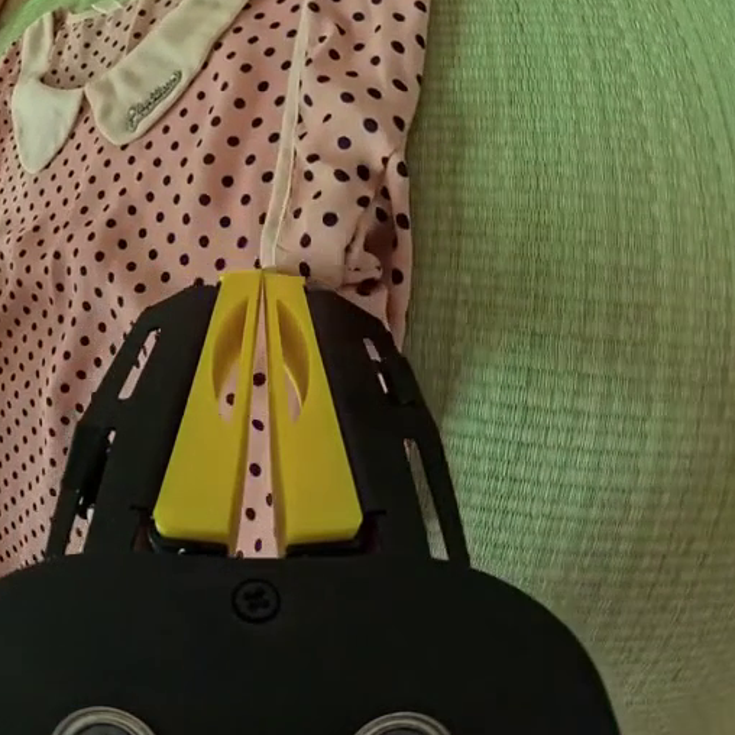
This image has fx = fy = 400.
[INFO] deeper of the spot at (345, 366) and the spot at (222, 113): the spot at (222, 113)
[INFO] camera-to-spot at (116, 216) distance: 217 millimetres
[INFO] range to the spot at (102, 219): 217 millimetres
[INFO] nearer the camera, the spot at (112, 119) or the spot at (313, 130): the spot at (313, 130)
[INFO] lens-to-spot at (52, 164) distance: 237 millimetres
